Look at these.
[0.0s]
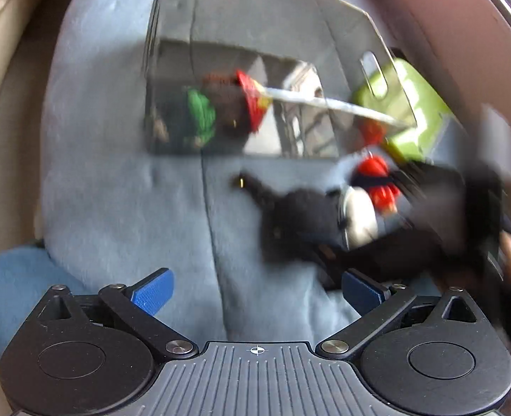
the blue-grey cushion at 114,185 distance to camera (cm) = 24.8
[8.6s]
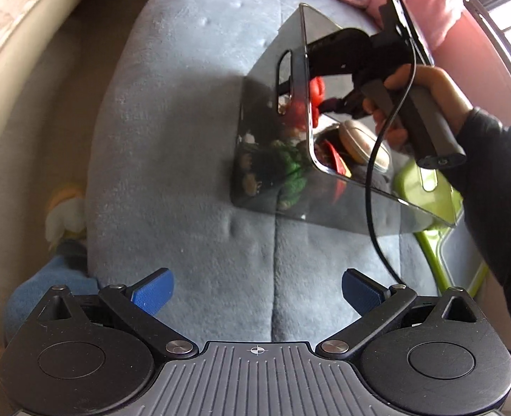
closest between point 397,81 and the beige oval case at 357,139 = point 397,81
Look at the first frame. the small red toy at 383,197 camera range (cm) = 32.0
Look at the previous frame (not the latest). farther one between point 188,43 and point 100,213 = point 188,43
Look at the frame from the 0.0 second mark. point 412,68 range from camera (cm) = 41.5
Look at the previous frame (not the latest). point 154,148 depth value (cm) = 26.7
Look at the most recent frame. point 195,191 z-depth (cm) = 27.0
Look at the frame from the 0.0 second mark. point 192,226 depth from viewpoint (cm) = 27.2
